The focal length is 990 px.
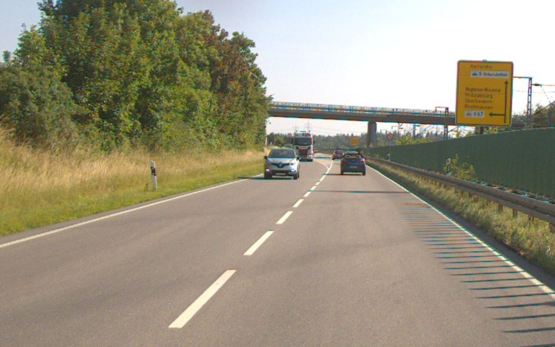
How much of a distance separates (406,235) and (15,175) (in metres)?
15.0

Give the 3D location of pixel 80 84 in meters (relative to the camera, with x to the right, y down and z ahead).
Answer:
(-7.49, -3.27, 38.81)

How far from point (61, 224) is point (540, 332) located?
43.8 ft

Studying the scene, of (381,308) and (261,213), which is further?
(261,213)

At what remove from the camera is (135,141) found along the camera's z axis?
49.0 meters

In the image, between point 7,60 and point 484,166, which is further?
point 7,60

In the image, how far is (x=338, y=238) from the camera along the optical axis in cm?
1734

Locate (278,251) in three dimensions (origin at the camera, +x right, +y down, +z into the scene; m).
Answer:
(0.02, 1.11, 14.88)

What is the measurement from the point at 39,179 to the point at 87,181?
1.57 m

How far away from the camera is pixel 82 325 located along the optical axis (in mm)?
8739

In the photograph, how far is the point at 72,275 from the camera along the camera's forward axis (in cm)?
1209

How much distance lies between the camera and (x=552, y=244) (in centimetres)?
1537

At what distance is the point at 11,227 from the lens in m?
17.8

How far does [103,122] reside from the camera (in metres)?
42.6

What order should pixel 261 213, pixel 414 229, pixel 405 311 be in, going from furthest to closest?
pixel 261 213 > pixel 414 229 > pixel 405 311

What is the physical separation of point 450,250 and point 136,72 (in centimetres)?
3056

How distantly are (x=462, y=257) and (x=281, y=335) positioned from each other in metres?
6.75

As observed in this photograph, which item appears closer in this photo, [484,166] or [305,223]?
[305,223]

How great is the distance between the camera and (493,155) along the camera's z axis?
948 inches

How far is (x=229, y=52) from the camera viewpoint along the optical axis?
250 feet

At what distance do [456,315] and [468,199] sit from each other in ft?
61.6

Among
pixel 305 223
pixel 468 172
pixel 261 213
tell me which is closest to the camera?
pixel 305 223

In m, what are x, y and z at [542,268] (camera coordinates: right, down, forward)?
(3.52, 1.22, 12.90)
